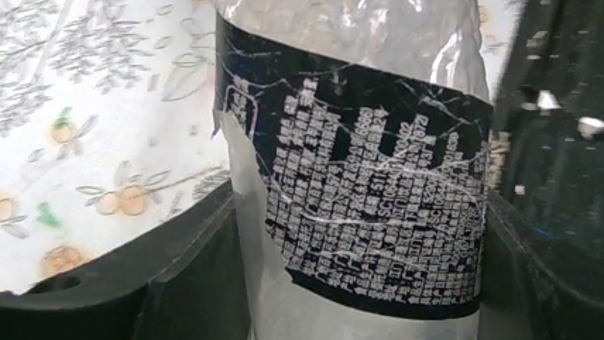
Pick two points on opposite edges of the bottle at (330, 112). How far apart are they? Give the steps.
Physical size ≈ 5.0 cm
Opposite edges: (216, 112), (490, 112)
Apparent size = 490 − 216 = 274 px
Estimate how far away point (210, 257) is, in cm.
9.7
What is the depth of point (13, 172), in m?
0.23
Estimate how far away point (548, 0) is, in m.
0.29
